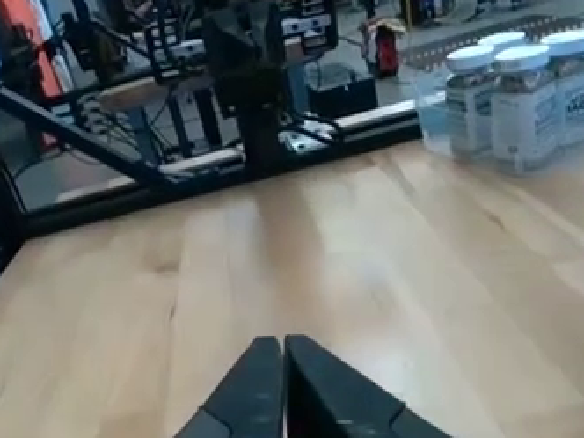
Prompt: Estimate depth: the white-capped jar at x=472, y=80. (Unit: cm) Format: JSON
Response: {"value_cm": 56.8}

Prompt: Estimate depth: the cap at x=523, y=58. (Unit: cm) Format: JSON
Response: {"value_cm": 50.8}

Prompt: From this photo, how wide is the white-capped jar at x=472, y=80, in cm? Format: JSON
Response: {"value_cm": 4.6}

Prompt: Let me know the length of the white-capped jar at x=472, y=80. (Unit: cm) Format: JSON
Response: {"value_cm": 11.0}

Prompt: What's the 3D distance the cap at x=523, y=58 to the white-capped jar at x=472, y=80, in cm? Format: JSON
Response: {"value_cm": 6.3}

